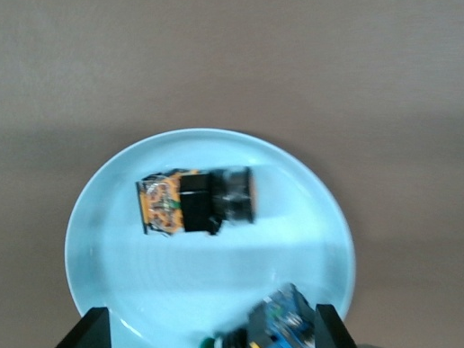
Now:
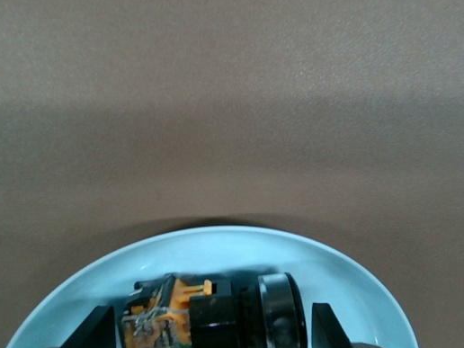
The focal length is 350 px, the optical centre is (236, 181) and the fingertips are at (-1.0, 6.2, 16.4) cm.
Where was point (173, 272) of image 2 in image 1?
[176, 168]
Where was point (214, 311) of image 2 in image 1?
[195, 182]
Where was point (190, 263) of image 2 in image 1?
[187, 160]
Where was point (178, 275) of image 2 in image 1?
[179, 169]
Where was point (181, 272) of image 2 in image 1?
[181, 168]
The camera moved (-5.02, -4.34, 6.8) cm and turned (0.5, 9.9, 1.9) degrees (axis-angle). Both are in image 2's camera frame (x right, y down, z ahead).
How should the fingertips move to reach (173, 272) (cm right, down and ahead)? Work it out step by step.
Same point in image 1: (176, 168)
Lens distortion: small
Corrected for the turn = (176, 168) rotated by (-0.5, -9.9, -1.9) degrees = (111, 174)
Disparity in y = 174 - 272 = -98 px
Pixels from centre = 174 - 181 = -7 px
Depth = (focal length · move down - pixels from centre · move ahead) / disparity = (350 · (-4.34) - (-7) · 6.8) / (-98) = (-1519 - (-47.6)) / (-98) = -1471.4 / (-98) = 15.0 cm
Right of the camera = (x - centre x) · depth / focal length = (173 - 236) · 15.0 / 350 = -2.7 cm
Down from the camera = (y - centre y) · depth / focal length = (272 - 181) · 15.0 / 350 = 3.9 cm
From the fingertips = (right, down, depth) - fingertips = (-2.7, 3.9, 15.0) - (-1.0, 6.2, 16.4) = (-1.7, -2.3, -1.4) cm
Would closing now pinch that exact spot? no
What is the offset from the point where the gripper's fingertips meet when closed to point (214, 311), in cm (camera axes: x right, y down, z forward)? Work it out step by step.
Same point in image 1: (195, 182)
Lens distortion: small
Corrected for the turn = (195, 182) rotated by (-0.5, -9.9, -1.9) degrees = (132, 188)
Disparity in y = 188 - 311 = -123 px
Pixels from centre = 188 - 181 = 7 px
Depth = (focal length · move down - pixels from centre · move ahead) / disparity = (350 · (-4.34) - 7 · 6.8) / (-123) = (-1519 - 47.6) / (-123) = -1566.6 / (-123) = 12.7 cm
Right of the camera = (x - centre x) · depth / focal length = (214 - 236) · 12.7 / 350 = -0.8 cm
Down from the camera = (y - centre y) · depth / focal length = (311 - 181) · 12.7 / 350 = 4.7 cm
From the fingertips = (right, down, depth) - fingertips = (-0.8, 4.7, 12.7) - (-1.0, 6.2, 16.4) = (0.2, -1.5, -3.7) cm
Would closing now pinch that exact spot? maybe
